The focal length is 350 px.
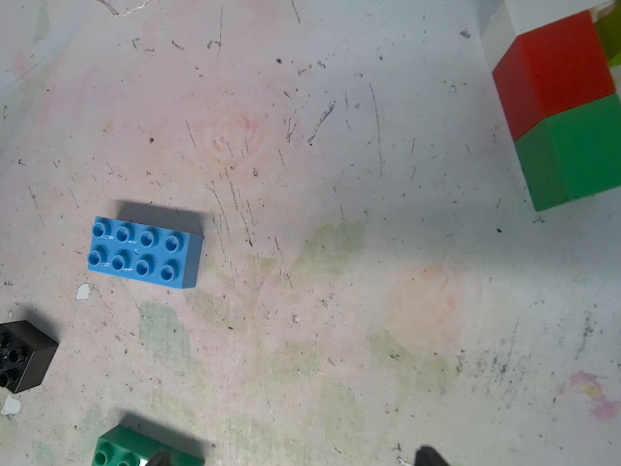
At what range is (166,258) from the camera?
207mm

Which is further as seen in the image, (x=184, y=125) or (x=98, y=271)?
(x=184, y=125)

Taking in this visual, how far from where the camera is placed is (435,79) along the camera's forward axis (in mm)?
221

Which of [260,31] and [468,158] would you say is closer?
[468,158]

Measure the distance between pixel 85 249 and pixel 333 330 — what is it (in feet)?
0.583

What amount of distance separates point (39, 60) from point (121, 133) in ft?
0.293

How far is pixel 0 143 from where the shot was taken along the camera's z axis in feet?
0.834

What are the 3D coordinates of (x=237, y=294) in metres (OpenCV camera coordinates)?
(-0.047, 0.037, 0.221)

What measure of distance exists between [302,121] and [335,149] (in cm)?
2.7

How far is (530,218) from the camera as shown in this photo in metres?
0.207

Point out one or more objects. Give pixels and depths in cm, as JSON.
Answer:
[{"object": "long green brick", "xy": [116, 462], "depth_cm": 19.7}]

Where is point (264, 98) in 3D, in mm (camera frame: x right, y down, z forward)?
(-30, -79, 232)

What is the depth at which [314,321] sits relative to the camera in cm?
21.4

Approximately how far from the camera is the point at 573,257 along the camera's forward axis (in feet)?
0.664

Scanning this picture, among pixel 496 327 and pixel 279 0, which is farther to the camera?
pixel 279 0

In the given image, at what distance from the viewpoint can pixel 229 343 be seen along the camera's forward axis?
21.8 cm

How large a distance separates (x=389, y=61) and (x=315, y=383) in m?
0.185

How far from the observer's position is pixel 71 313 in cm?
23.2
